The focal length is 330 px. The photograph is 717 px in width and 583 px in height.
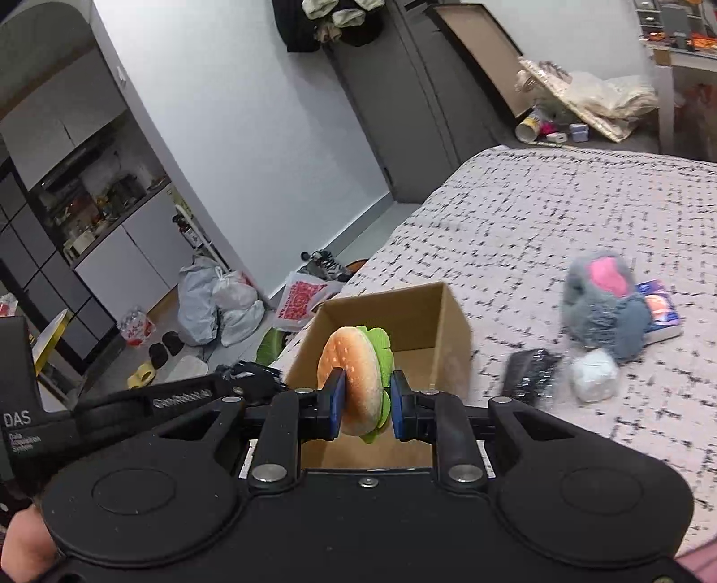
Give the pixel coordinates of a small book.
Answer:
[661,314]

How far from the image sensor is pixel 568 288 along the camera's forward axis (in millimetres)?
304

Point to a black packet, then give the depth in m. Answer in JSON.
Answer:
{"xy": [529, 370], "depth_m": 0.273}

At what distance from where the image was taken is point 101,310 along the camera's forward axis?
2.155 m

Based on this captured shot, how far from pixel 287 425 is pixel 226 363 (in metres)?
1.452

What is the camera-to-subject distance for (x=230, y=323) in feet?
4.658

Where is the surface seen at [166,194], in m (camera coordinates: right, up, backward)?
(-1.461, 0.736, -2.030)

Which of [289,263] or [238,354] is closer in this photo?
[238,354]

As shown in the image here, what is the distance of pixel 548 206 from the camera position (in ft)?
1.590

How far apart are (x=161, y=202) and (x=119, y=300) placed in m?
0.778

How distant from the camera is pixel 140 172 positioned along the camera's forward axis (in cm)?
205.1

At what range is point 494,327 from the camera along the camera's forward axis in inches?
14.67

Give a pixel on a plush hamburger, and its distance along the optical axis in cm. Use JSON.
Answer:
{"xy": [356, 372], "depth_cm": 13.6}

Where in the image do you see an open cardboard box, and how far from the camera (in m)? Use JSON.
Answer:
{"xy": [453, 323], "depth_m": 0.302}

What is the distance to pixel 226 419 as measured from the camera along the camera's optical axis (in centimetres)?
7.7

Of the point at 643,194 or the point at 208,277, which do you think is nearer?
the point at 643,194

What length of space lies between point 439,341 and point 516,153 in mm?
603

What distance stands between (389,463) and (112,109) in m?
2.823

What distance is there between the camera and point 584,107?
2.043 ft

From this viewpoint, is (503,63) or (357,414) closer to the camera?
(357,414)

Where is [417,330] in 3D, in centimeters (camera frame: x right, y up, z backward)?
(5.5, -3.8, -37.2)

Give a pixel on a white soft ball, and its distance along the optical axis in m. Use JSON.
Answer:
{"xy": [594, 375], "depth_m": 0.233}
